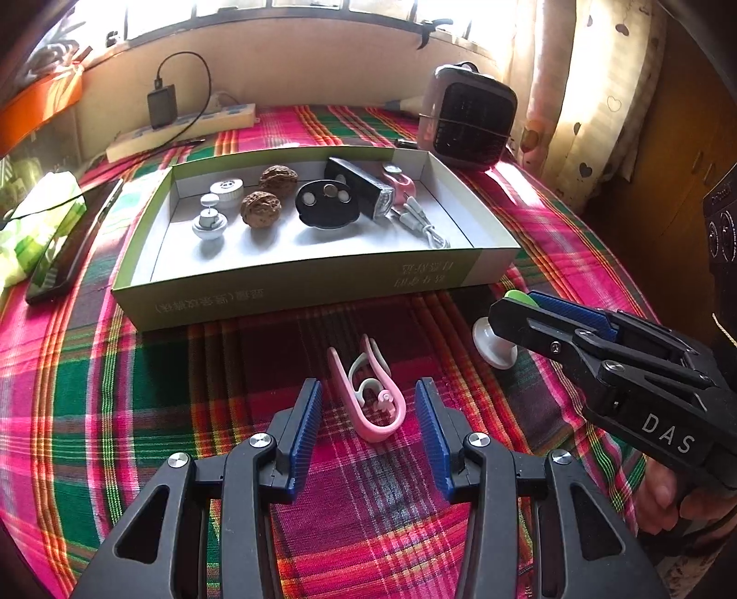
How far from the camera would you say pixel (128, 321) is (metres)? 0.128 m
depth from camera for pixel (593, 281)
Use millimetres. 235 mm
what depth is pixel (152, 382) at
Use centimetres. 11.3 cm
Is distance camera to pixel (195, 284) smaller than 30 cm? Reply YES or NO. YES
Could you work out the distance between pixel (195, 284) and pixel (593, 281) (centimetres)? 34.6 cm
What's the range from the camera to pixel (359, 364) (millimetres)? 139 mm
